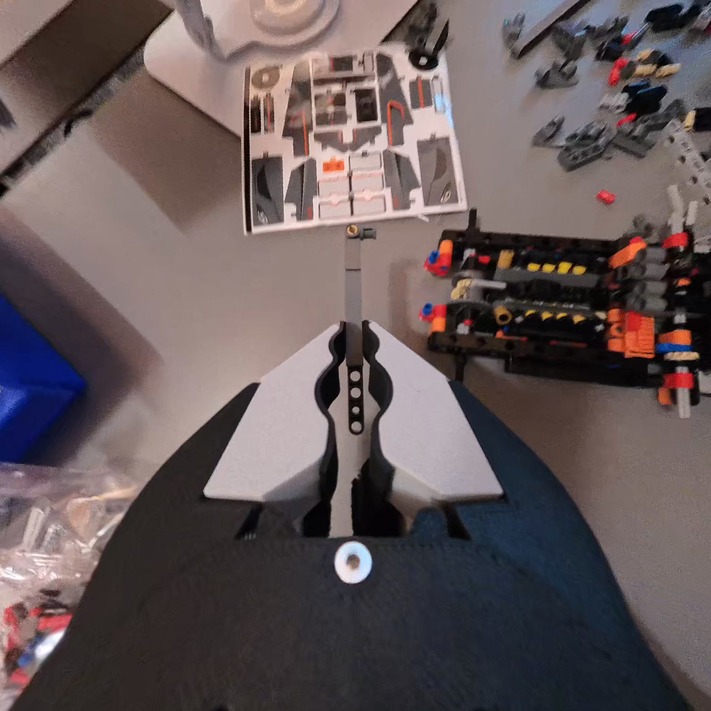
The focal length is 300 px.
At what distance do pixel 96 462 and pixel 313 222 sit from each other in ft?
0.732

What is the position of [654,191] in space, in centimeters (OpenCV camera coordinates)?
(20.0, -11.0, 19.9)

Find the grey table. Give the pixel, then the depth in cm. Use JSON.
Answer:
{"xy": [192, 308], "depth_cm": 21.5}

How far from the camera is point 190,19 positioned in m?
0.214

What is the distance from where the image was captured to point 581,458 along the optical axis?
17.7 centimetres

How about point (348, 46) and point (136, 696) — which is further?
point (348, 46)

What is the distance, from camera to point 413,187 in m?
0.213

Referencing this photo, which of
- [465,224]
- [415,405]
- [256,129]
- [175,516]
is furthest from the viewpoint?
[256,129]

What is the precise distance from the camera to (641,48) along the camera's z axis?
21.7cm

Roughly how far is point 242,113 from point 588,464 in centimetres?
34.6

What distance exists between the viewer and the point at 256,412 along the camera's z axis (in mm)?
84

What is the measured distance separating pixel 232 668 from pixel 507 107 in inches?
12.33

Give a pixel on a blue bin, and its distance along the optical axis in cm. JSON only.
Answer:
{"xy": [30, 384], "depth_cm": 16.4}

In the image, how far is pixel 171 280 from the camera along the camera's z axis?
0.721 feet

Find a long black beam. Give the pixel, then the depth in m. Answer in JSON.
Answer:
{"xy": [354, 292], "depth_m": 0.147}

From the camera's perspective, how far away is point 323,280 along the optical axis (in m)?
0.210

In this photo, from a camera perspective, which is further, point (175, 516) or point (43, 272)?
point (43, 272)

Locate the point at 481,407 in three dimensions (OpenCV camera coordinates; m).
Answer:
(0.036, 0.015, 0.086)

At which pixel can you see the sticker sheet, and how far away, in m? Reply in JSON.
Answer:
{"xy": [352, 142], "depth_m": 0.223}

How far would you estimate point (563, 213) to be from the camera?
0.203m

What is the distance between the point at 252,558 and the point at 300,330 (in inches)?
6.49
